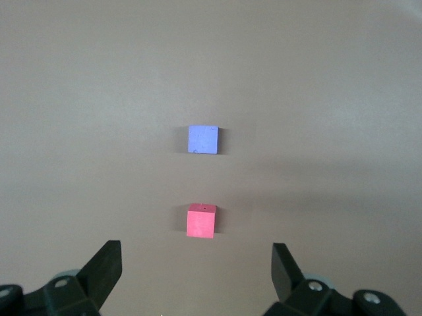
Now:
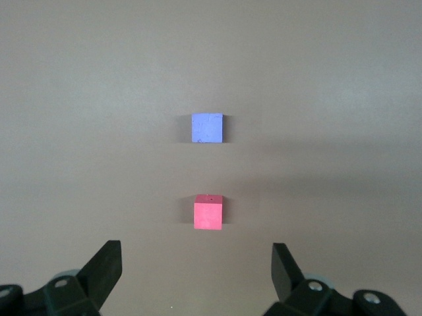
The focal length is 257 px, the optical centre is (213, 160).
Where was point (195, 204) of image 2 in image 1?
[188, 212]
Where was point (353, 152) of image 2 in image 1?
[342, 168]
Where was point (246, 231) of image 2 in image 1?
[237, 241]
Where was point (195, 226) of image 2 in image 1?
[188, 234]
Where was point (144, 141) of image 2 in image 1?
[143, 150]
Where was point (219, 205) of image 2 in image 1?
[212, 214]
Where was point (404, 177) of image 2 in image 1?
[392, 194]
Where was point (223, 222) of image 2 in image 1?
[216, 231]
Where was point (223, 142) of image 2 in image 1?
[218, 154]
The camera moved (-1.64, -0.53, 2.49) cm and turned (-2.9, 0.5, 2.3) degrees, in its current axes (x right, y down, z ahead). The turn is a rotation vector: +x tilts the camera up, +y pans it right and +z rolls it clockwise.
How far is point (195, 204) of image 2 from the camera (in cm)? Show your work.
Same point in image 1: (188, 212)
Lens distortion: small
Without the rotation = (188, 212) rotated by (2.9, -0.5, -2.3) degrees = (188, 200)
Disparity in x = 188 - 195 = -7 px, too small to triangulate
Depth by eye ≈ 54.6 cm
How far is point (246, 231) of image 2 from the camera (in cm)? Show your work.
Same point in image 1: (237, 241)
Lens distortion: small
Without the rotation = (237, 241) rotated by (2.9, -0.5, -2.3) degrees = (237, 226)
Disparity in x = 237 - 246 = -9 px, too small to triangulate
Depth by eye ≈ 61.2 cm
